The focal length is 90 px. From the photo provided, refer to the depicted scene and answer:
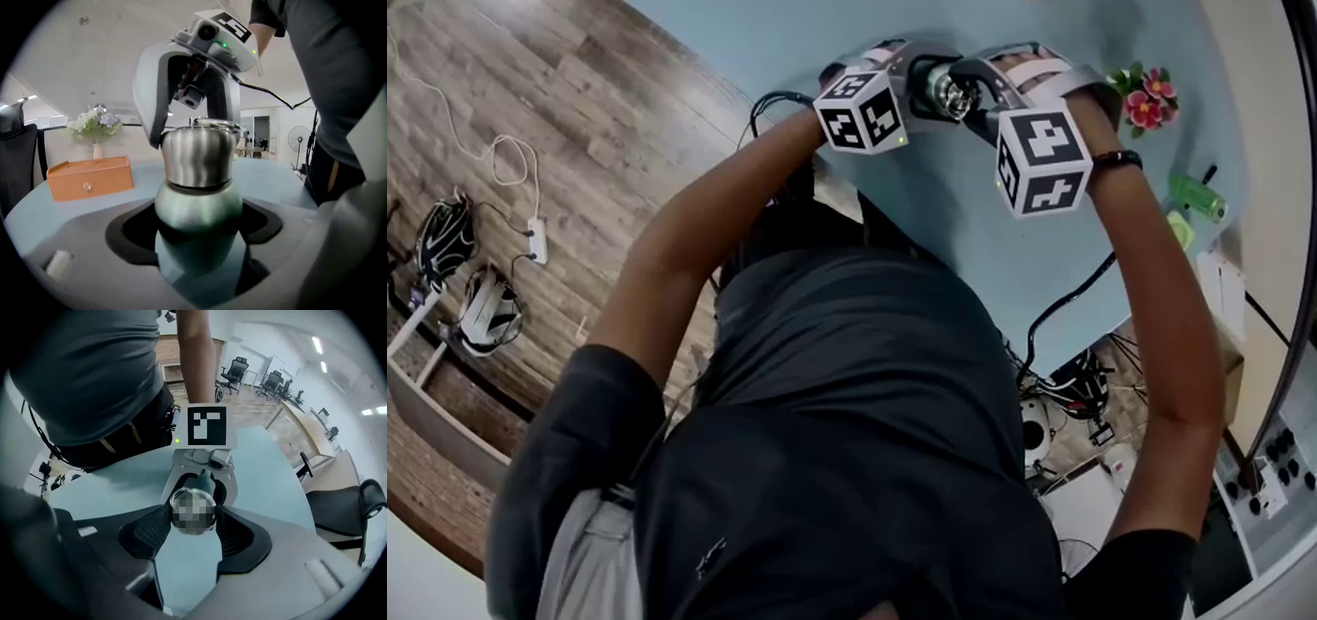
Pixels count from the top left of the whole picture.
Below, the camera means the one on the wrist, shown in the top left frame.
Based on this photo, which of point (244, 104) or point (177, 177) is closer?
point (177, 177)

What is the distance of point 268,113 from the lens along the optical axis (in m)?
3.089

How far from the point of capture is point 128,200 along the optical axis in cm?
17.1

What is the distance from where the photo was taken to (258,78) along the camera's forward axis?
218.5cm

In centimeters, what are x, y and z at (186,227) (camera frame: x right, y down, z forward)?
(-0.6, 5.9, 6.1)

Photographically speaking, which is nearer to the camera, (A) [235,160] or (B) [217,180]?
(B) [217,180]

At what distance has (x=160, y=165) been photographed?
472mm

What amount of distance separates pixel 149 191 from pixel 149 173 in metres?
0.139

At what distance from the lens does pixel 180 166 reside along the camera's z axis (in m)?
0.064

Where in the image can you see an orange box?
(89, 177)

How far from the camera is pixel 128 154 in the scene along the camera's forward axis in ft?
1.694

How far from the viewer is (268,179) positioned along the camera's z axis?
279 mm

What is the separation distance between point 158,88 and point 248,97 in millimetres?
4179

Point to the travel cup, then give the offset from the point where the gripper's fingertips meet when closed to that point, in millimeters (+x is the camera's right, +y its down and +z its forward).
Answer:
(197, 203), offset (-5, -16, -47)

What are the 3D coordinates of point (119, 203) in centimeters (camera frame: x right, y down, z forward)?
(-16.8, 11.1, 15.7)

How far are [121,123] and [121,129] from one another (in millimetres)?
72

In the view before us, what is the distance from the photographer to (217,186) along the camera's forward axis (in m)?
0.069

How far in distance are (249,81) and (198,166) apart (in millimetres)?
3995
